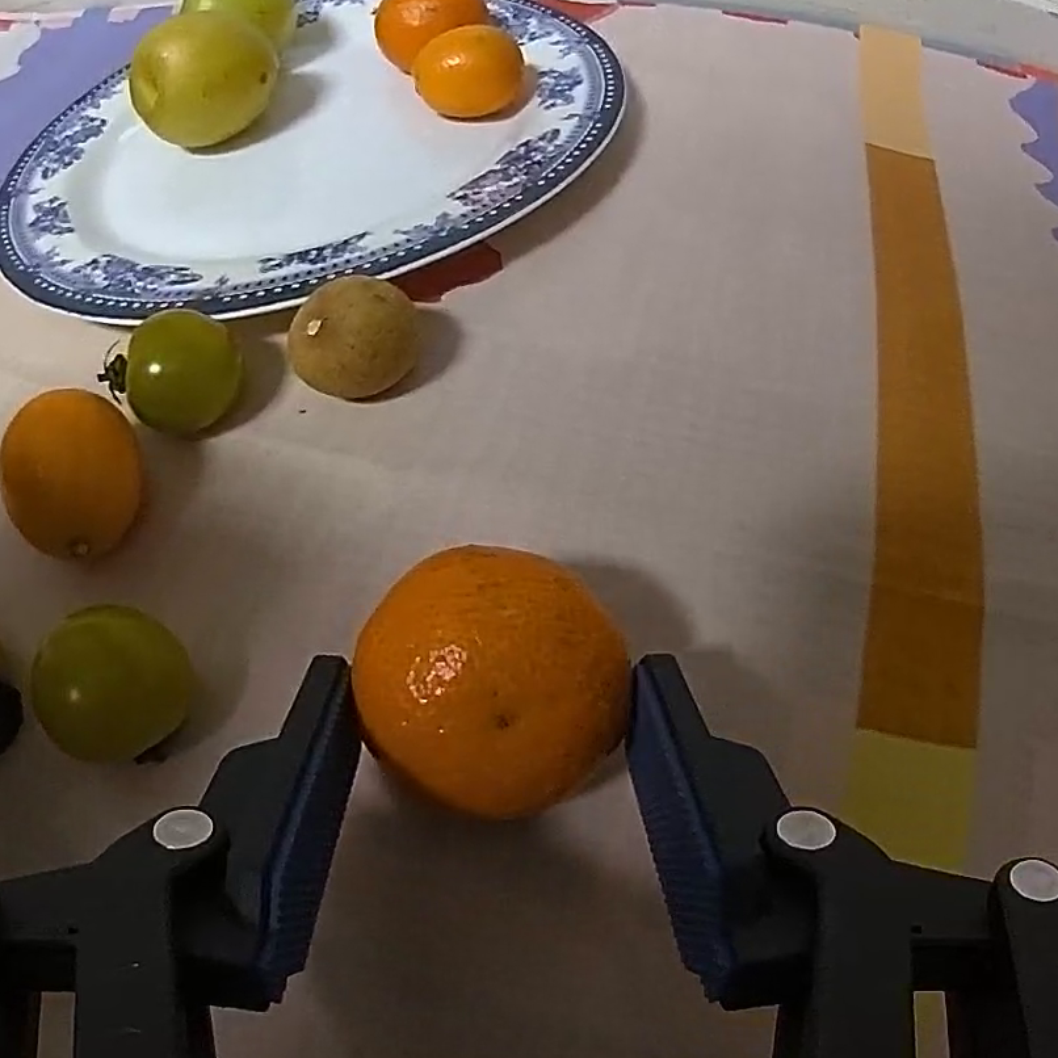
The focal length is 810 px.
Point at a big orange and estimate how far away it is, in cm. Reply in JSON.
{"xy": [491, 671], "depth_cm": 10.2}
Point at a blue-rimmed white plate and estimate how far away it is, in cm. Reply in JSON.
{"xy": [112, 227], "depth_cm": 23.0}
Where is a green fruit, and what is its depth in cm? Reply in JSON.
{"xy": [112, 683], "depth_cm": 11.8}
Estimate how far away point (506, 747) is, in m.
0.101
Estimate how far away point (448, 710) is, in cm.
10.2
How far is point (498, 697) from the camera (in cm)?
10.1
